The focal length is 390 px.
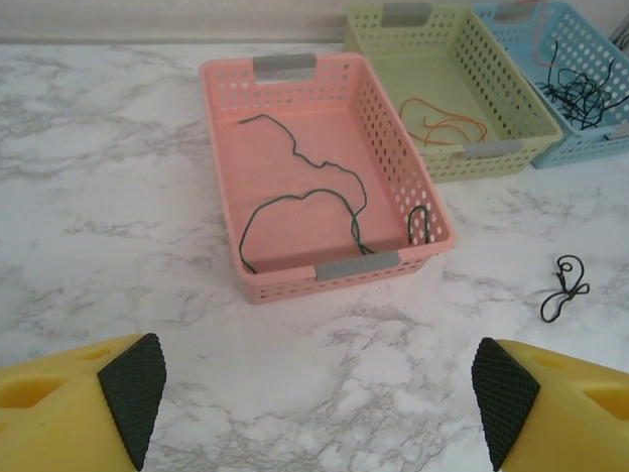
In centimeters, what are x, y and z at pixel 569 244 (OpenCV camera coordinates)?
(32.5, 1.1, 49.7)

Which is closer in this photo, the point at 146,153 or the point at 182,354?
the point at 182,354

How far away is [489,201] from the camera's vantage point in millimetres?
517

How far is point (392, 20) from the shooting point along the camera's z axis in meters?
0.602

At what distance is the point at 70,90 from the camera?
521 mm

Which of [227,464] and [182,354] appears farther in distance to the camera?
[182,354]

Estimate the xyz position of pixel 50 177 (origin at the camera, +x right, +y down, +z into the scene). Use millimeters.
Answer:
(-302, -68, 447)

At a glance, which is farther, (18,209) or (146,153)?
(146,153)

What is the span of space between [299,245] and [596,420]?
1.263 feet

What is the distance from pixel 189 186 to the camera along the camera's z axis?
466 mm

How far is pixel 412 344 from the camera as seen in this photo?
40.1 cm

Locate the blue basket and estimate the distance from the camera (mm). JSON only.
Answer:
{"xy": [585, 148], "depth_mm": 540}

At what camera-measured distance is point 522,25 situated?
0.669m

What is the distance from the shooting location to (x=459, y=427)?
1.197ft

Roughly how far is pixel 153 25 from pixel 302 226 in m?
0.419

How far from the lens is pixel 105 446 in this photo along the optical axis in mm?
72

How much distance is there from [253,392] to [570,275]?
0.395m

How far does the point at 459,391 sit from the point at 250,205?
29.7 centimetres
